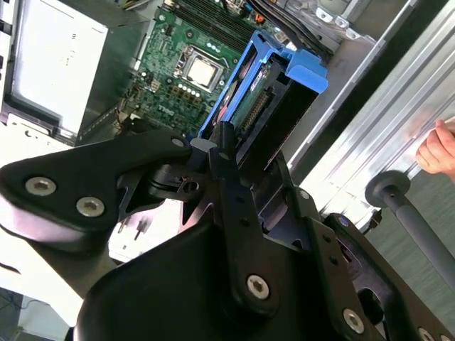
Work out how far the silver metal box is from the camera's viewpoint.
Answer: 28.6 cm
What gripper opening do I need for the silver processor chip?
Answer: 6.5 cm
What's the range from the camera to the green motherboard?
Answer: 40.2 cm
